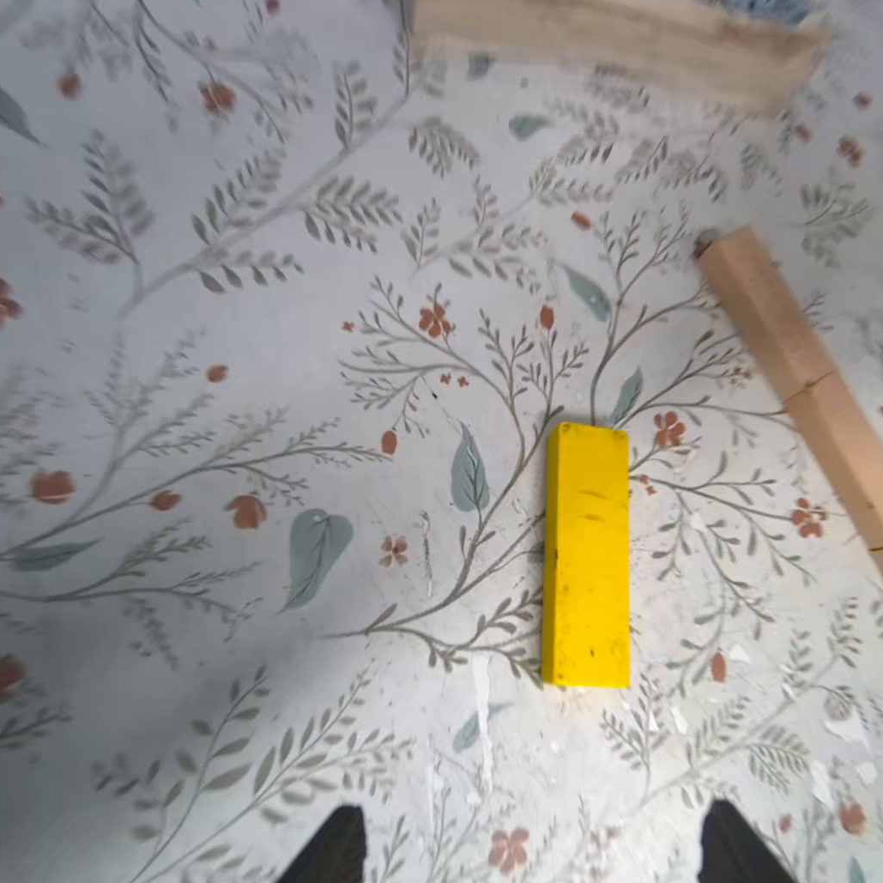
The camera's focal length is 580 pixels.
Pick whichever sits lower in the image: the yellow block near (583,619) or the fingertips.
The fingertips.

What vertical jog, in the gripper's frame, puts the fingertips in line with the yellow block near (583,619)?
Down by 1.4 in.

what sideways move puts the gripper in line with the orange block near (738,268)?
Right by 3.7 in.

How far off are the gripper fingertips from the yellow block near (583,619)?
4.3 in.

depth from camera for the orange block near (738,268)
10.2 in.

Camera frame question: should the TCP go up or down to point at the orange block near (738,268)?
Up.

